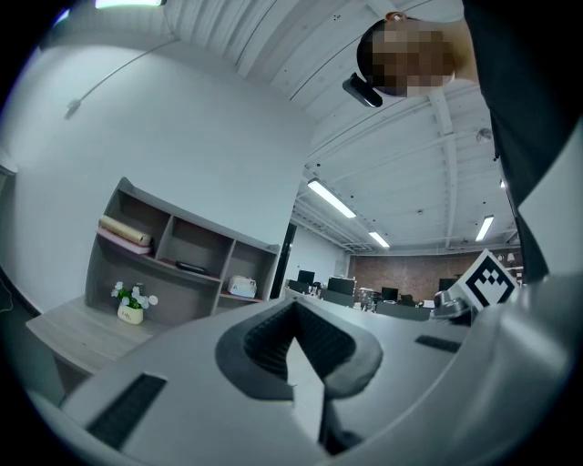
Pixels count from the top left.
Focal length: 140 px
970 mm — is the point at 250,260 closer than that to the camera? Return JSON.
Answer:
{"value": true}
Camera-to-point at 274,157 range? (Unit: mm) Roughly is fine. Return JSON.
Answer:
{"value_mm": 947}
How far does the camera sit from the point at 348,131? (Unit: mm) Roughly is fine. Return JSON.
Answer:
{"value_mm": 1357}
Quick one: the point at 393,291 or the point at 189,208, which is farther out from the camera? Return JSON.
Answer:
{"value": "point at 393,291"}
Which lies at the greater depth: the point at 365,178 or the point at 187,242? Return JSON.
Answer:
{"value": "point at 365,178"}
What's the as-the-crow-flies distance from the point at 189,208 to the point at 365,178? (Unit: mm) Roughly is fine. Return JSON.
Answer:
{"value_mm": 2334}
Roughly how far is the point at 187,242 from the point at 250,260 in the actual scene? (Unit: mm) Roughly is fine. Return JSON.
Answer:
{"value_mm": 352}
